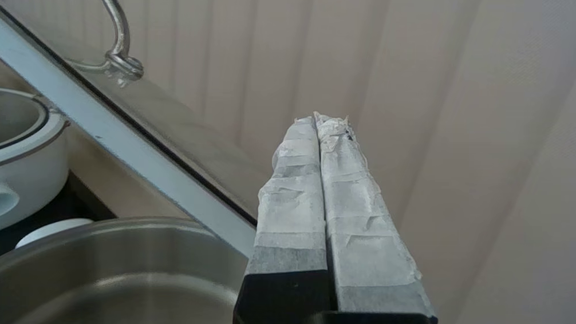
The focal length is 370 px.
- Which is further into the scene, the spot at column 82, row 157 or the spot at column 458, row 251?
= spot at column 82, row 157
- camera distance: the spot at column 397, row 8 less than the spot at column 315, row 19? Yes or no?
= Yes.
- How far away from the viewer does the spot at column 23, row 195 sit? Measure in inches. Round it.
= 20
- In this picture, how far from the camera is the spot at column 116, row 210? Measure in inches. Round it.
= 23
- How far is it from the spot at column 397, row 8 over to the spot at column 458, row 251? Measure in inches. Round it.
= 8
